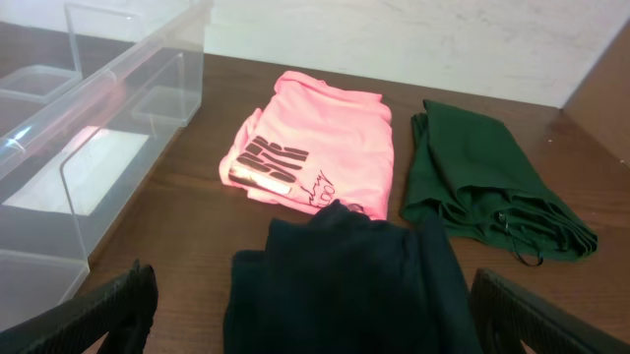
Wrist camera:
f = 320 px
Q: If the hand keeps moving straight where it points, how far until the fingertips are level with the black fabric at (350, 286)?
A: Approx. 0.115 m.
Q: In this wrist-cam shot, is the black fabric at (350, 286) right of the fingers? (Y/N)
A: Y.
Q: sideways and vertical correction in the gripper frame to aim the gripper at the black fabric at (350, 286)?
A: Right: 0.029 m, then down: 0.107 m.
